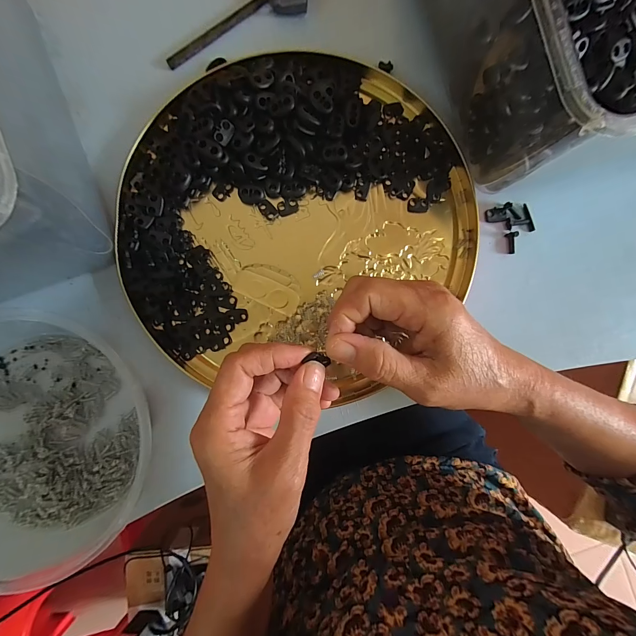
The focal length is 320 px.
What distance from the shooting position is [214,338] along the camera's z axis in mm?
270

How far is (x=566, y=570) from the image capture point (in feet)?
0.87

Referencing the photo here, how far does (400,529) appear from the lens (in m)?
0.30

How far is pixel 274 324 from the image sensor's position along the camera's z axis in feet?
0.90

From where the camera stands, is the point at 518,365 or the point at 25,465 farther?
the point at 25,465

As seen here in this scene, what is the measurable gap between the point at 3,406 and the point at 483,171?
1.458 feet

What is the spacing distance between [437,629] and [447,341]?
7.23 inches

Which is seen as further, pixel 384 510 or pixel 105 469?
pixel 384 510

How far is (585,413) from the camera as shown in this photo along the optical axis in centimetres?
20.5

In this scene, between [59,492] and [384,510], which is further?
[384,510]

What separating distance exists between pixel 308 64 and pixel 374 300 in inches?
9.33

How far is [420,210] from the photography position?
27.9 cm

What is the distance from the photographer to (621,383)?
1.713ft

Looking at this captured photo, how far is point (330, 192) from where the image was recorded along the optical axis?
10.85 inches

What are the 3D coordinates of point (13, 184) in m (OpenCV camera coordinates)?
(-0.130, -0.057, 0.135)

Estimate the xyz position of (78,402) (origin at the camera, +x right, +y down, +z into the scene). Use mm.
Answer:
(-198, 70, 260)

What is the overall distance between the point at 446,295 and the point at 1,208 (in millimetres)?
213

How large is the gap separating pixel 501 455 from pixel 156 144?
721 mm

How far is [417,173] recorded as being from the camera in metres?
0.28

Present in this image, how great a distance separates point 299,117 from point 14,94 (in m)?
0.18

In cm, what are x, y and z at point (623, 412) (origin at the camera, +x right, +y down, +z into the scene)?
(21.1, 6.5, 21.8)

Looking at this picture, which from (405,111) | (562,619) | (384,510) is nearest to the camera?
(562,619)

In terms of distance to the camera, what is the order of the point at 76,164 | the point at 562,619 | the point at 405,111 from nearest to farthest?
the point at 562,619
the point at 76,164
the point at 405,111
